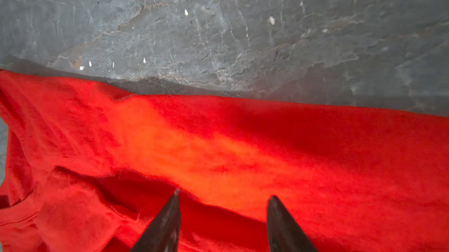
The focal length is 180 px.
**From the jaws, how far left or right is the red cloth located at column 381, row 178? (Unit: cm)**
Right: 9.8 cm.

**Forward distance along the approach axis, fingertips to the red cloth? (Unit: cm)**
Roughly 1.7 cm.

